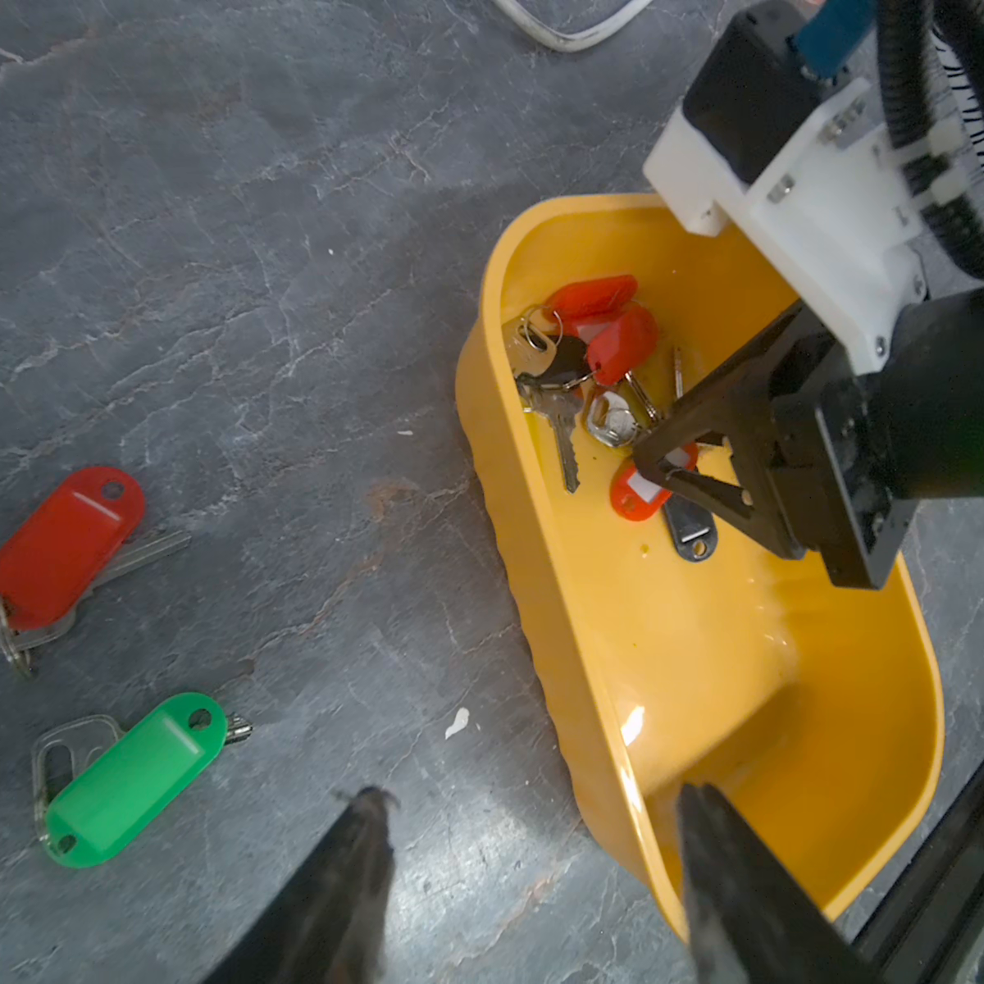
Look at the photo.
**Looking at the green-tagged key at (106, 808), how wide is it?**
2.2 centimetres

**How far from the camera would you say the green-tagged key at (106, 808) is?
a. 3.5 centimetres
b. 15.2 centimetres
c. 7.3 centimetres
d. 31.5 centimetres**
b

